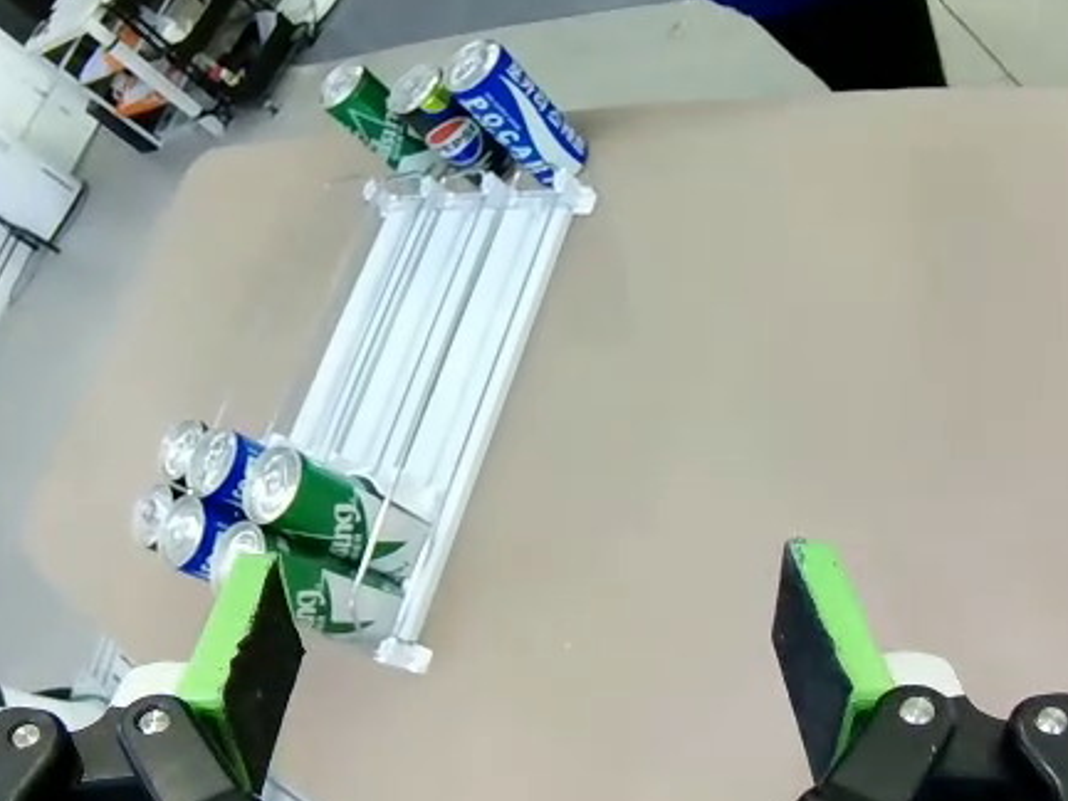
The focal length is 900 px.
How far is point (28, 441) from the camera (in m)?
3.012
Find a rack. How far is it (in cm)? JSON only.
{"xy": [406, 396], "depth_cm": 70.2}
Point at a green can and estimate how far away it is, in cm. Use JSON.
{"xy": [349, 90], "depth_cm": 74.0}
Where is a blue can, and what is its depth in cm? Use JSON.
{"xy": [498, 95], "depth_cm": 65.5}
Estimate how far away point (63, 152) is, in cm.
405.5
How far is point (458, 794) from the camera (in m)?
0.511
